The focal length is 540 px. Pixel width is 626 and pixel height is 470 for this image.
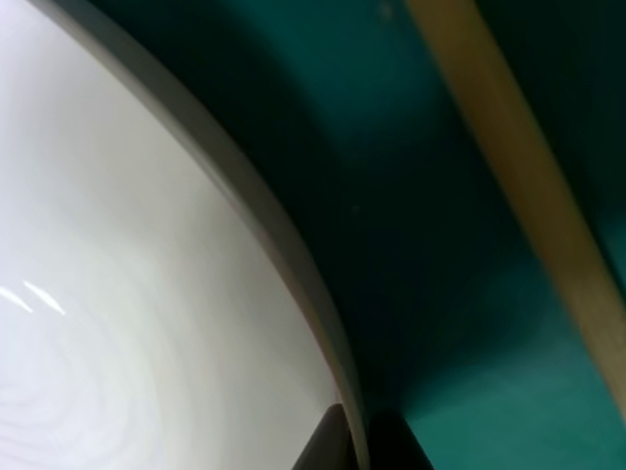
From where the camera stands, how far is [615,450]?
8.9cm

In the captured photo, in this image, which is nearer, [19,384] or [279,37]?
[279,37]

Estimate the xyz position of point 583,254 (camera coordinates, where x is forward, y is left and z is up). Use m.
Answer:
(0.076, -0.040, -0.003)

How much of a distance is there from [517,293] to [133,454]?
0.090m

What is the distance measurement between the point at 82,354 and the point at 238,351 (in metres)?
0.035

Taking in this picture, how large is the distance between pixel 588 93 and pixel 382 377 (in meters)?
0.059

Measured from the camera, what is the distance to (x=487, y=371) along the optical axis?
91mm

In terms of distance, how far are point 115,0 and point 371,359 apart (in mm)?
71

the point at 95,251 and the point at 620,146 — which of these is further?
the point at 95,251

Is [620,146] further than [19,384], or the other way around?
[19,384]

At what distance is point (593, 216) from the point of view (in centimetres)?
7.3

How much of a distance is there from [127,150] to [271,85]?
0.027 m

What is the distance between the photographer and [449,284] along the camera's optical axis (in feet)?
0.281

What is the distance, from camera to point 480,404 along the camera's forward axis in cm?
9.4

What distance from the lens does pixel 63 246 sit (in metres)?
0.102

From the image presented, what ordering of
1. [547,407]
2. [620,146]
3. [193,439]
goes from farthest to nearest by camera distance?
1. [193,439]
2. [547,407]
3. [620,146]

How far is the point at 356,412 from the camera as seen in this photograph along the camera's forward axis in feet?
0.294

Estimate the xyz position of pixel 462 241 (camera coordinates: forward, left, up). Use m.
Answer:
(0.081, -0.023, -0.001)

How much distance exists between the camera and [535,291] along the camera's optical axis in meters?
0.081

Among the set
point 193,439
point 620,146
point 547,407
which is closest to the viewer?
point 620,146

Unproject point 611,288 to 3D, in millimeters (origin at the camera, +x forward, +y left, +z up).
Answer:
(76, -45, -8)

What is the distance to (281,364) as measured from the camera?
0.098m

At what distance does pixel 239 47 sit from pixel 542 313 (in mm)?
61
